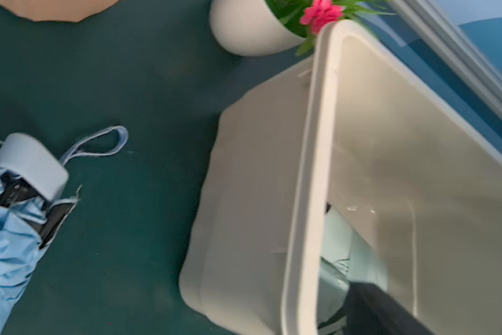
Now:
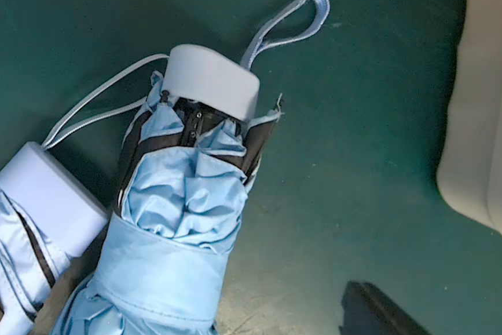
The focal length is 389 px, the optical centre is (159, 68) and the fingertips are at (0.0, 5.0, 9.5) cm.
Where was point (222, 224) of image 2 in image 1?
[14, 272]
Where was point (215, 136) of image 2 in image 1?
[25, 205]
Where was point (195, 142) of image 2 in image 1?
[9, 206]
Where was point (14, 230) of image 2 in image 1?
out of view
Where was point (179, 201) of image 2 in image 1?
out of view
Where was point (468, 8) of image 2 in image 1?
[210, 163]
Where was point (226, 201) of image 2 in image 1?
[21, 255]
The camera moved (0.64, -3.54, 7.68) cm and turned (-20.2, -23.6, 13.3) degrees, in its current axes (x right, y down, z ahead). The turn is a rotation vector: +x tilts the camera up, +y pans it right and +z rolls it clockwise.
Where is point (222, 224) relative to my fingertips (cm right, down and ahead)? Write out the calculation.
Same point in image 1: (14, 272)
Lens distortion: small
With the camera's turn undone = (14, 272) rotated by (20.2, 23.6, -13.3) degrees = (215, 120)
Parallax in y = 120 - 224 = -104 px
Pixels from centre = 120 - 68 = 52 px
Depth = (focal length * move down - pixels from centre * move ahead) / parallax = (389 * (-3.54) - 52 * 7.68) / (-104) = (-1377.06 - 399.36) / (-104) = -1776.42 / (-104) = 17.1 cm
Right of the camera: about 2.8 cm
Down from the camera: about 6.3 cm
Offset = (right, down, depth) - fingertips = (2.8, 6.3, 17.1) - (0.0, 5.0, 9.5) = (2.8, 1.3, 7.6) cm
Would the fingertips close on that exact spot? no
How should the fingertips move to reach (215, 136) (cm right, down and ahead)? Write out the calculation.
Same point in image 1: (25, 205)
Lens distortion: small, but non-square pixels can throw off triangulation
Estimated depth: about 17.0 cm
Right of the camera: about 2.4 cm
Down from the camera: about 2.8 cm
Offset = (right, down, depth) - fingertips = (2.4, 2.8, 17.0) - (0.0, 5.0, 9.5) = (2.4, -2.2, 7.5) cm
Would the fingertips close on that exact spot? no
